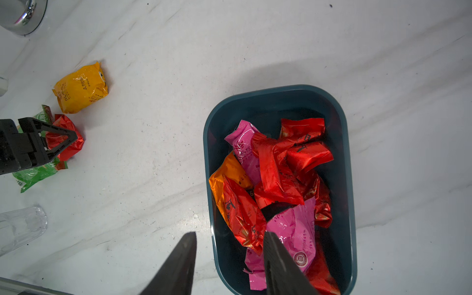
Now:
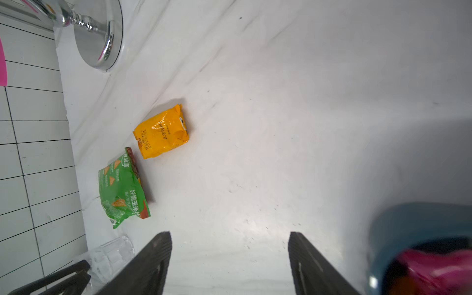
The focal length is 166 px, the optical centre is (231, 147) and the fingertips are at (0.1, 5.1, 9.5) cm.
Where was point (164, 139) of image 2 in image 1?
[84, 89]
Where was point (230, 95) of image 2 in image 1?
[141, 56]
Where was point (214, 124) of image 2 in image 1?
[130, 78]
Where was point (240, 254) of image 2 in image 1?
[150, 182]
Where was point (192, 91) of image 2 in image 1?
[112, 54]
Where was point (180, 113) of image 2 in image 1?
[99, 69]
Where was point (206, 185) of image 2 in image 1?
[123, 130]
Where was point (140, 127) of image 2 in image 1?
[60, 82]
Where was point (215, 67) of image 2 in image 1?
[130, 36]
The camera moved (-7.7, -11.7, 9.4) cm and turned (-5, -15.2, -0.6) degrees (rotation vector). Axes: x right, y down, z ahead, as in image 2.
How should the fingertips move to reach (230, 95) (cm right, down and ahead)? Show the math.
Match in image 1: (141, 56)
Lens distortion: small, but non-square pixels can throw off triangulation
Depth: about 22.3 cm
Right of the camera: about -0.1 cm
Down from the camera: about -6.6 cm
From the fingertips = (right, down, depth) - fingertips = (-0.1, -6.6, 22.3) - (0.1, 5.1, 9.5) = (-0.2, -11.7, 12.8) cm
Between the fingers? no
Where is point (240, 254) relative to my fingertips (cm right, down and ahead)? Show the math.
Match in image 1: (150, 182)
Lens distortion: small
With the camera's turn undone = (150, 182) rotated by (5, 15.2, 0.6) degrees = (200, 164)
Parallax in y = 164 - 254 = -90 px
Pixels from centre = 164 - 147 = 17 px
Depth = (focal length * move down - pixels from centre * move ahead) / parallax = (166 * (-11.7) - 17 * 9.4) / (-90) = (-1942.2 - 159.8) / (-90) = -2102 / (-90) = 23.4 cm
Right of the camera: about 1.3 cm
Down from the camera: about 14.2 cm
From the fingertips = (right, down, depth) - fingertips = (1.3, 14.2, 23.4) - (0.1, 5.1, 9.5) = (1.2, 9.1, 13.9) cm
Between the fingers? no
